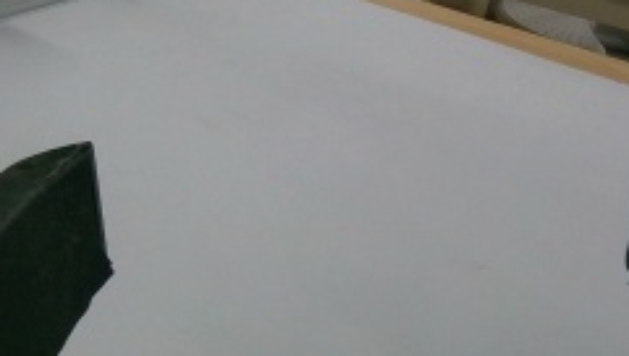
nearer the camera? the point at (x=273, y=247) or the point at (x=108, y=129)
the point at (x=273, y=247)
Let me know the depth of the point at (x=420, y=244).
approx. 23.5cm
I want to know how far the point at (x=140, y=202) is from the camera.
approx. 24.2cm
